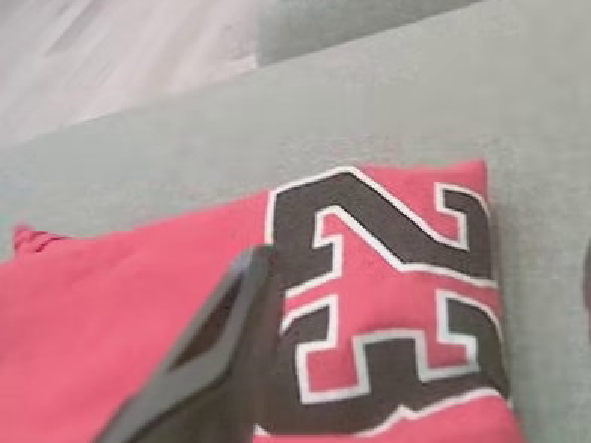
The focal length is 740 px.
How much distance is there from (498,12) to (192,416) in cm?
33.7

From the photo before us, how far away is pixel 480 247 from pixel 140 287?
0.380ft

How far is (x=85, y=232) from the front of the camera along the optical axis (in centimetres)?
37.5

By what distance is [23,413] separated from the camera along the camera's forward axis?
0.255 meters

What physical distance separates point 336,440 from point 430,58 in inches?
8.90

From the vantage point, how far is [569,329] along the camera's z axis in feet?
0.672

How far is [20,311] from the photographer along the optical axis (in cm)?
28.8

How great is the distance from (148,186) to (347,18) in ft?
0.939

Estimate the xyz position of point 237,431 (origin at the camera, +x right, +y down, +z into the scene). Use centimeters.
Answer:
(-0.6, 2.4, 8.8)

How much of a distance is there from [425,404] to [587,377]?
0.149 feet

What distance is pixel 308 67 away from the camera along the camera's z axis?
42.0cm

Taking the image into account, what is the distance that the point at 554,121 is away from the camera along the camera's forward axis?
27.2 cm

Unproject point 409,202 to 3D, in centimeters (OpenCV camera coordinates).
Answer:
(3.5, -0.6, 22.5)

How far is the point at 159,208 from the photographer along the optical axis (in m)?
0.359

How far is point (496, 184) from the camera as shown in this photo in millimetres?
260

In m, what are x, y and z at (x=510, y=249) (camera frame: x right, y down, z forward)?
(0.070, 0.009, 0.237)

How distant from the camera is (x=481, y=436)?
0.566ft
